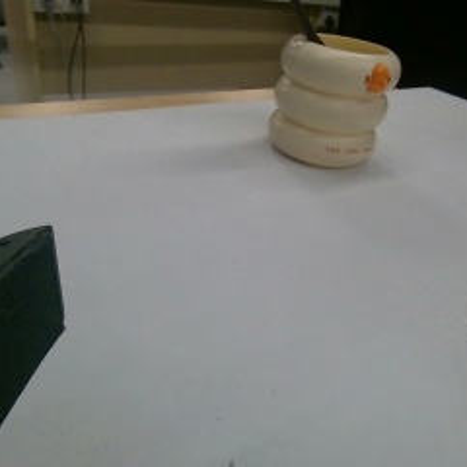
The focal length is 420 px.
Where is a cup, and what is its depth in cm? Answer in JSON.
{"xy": [343, 72], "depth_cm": 33.4}
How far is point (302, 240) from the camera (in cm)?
28.3
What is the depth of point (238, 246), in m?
0.268
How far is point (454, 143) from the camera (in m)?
0.490
